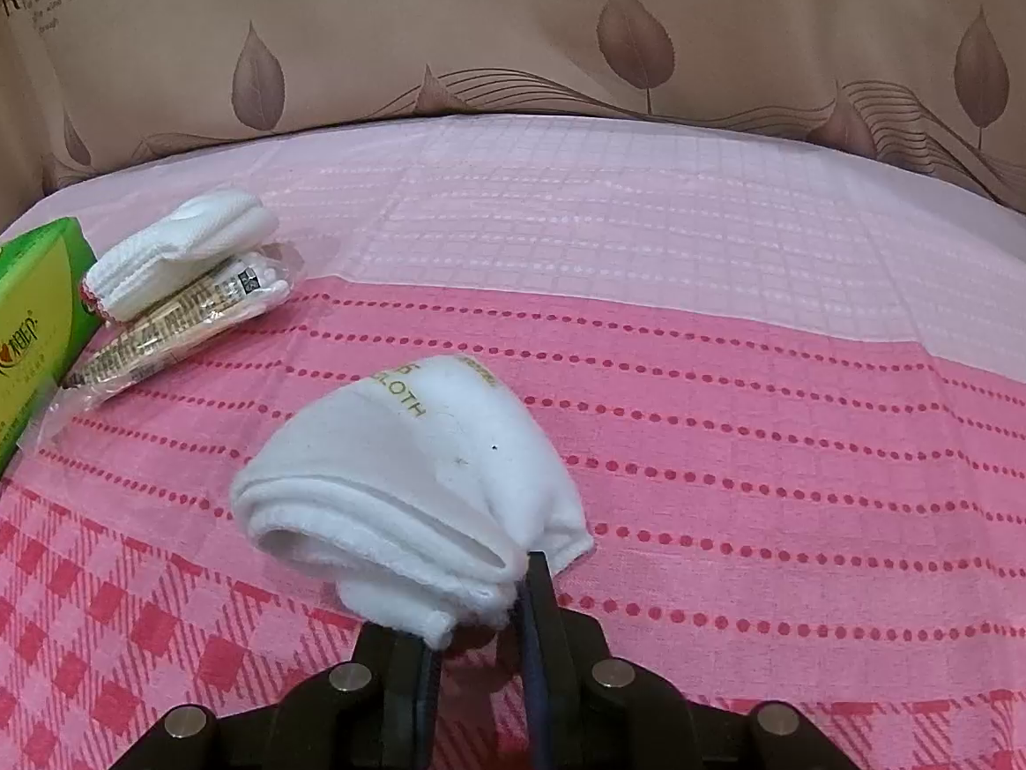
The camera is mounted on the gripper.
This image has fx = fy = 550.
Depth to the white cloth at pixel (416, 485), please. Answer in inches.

4.1 in.

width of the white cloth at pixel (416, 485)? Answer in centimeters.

5.7 cm.

